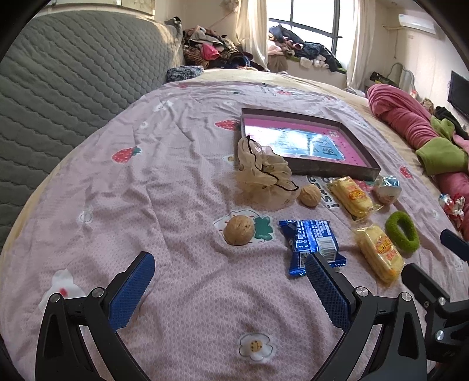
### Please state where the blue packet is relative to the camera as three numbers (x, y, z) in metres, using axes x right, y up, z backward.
0.085, -0.042, -0.190

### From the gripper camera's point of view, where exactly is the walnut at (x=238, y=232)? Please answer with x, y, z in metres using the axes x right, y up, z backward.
0.007, -0.035, -0.198

